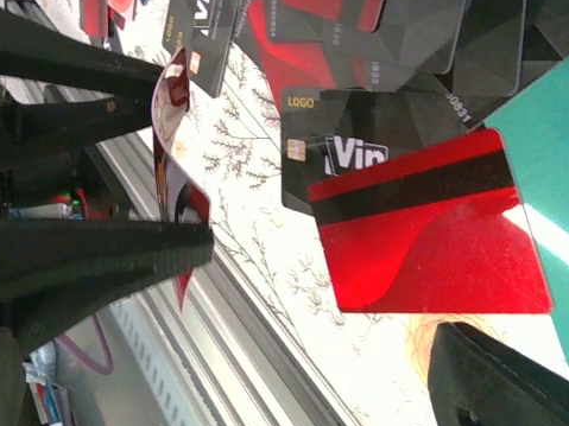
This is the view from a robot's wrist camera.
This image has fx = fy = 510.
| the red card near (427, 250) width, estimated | 0.054 m |
